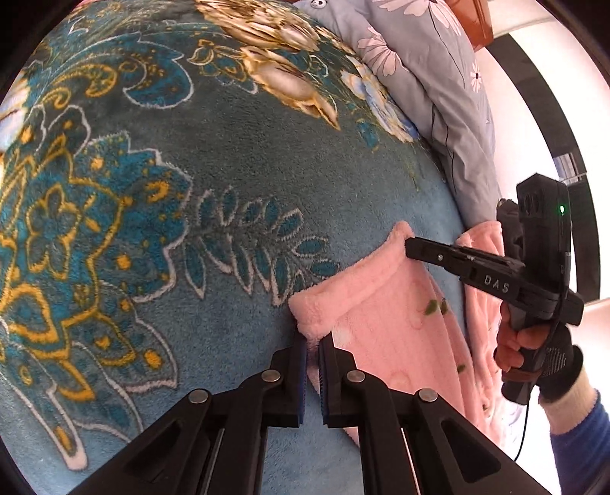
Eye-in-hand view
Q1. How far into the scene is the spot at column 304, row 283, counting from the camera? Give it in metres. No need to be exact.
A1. Estimated at 0.14 metres.

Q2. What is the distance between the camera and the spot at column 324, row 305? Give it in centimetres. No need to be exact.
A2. The camera is 13 centimetres from the spot at column 324, row 305.

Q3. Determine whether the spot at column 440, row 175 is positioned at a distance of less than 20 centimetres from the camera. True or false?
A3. False

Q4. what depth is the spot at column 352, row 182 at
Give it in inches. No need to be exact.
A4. Roughly 8 inches from the viewpoint.

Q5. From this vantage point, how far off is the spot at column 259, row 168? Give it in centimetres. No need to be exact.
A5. 14 centimetres or so.

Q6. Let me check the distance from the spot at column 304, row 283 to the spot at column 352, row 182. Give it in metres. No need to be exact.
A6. It comes to 0.11 metres.

